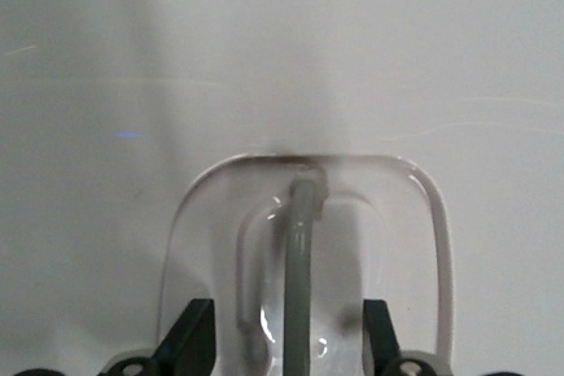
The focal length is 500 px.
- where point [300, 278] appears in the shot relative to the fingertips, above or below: Above
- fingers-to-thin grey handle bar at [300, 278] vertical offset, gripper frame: Up: 25 mm
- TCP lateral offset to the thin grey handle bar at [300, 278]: Right: 5 mm
